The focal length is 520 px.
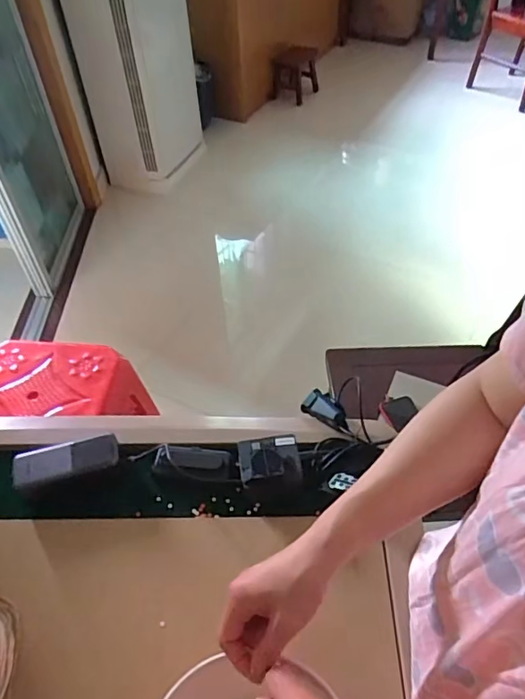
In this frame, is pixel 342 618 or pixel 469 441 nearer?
pixel 469 441

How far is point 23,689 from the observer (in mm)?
519

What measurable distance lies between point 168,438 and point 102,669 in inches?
11.35

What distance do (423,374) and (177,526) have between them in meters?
0.788

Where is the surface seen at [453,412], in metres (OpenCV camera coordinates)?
(0.162, 0.054, 0.433)

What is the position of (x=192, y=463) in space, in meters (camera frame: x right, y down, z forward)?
(-0.091, 0.151, 0.677)

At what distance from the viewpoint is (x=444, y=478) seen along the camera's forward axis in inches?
16.83

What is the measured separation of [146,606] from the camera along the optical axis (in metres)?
0.573

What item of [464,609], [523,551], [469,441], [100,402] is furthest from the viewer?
[100,402]

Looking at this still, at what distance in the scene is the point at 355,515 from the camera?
16.26 inches

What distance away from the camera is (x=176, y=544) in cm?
61.9

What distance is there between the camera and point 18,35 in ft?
7.312

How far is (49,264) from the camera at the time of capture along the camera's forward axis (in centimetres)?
212.6

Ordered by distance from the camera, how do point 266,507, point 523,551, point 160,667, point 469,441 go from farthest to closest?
point 266,507 > point 160,667 > point 469,441 > point 523,551

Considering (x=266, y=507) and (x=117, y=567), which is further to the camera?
(x=266, y=507)

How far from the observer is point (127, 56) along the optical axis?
7.342ft

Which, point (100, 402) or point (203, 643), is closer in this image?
point (203, 643)

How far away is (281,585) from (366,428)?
1.182ft

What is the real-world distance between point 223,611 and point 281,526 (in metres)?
0.117

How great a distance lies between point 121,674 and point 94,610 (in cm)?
7.2

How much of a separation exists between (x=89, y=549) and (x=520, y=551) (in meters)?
0.487

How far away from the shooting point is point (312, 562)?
0.399m

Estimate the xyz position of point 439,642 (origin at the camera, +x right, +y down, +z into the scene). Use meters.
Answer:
(0.147, 0.243, 0.413)
